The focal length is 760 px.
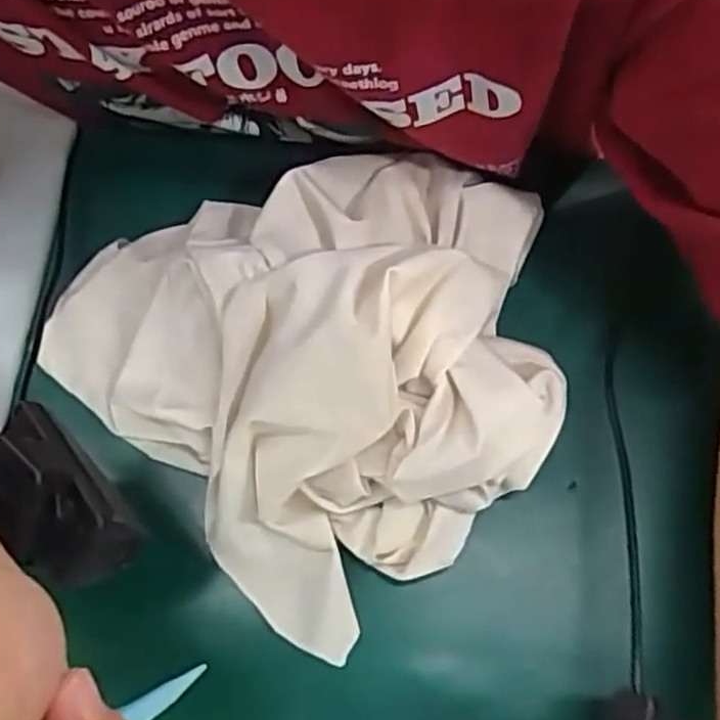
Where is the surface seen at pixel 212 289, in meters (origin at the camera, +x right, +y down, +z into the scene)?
(-0.063, -0.030, 0.325)

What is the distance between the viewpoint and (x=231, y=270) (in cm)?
32.8

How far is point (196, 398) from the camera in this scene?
32.9 centimetres

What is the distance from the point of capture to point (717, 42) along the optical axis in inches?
8.77

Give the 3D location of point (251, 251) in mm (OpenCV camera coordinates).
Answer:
(-47, -47, 330)

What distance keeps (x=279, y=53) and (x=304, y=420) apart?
0.144 meters

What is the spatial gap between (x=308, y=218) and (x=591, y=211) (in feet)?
0.497

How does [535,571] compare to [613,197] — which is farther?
[613,197]

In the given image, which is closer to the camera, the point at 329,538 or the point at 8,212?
the point at 329,538

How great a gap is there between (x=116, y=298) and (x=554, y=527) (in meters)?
0.230

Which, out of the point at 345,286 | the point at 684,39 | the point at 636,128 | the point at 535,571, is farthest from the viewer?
the point at 535,571

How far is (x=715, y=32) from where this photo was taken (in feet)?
0.725

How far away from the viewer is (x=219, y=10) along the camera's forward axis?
278 millimetres

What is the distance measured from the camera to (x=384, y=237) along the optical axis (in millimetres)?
343

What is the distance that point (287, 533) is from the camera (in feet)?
1.073

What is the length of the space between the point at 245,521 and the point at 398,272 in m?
0.123

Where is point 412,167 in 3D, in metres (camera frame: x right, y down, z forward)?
(0.025, -0.092, 0.364)

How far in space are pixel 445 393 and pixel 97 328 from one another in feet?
0.551

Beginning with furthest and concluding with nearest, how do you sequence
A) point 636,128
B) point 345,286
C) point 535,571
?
1. point 535,571
2. point 345,286
3. point 636,128

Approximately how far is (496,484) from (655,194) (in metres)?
0.130

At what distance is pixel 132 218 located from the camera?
15.94 inches

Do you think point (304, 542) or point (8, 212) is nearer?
point (304, 542)

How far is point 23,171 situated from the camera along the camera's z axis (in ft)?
1.315
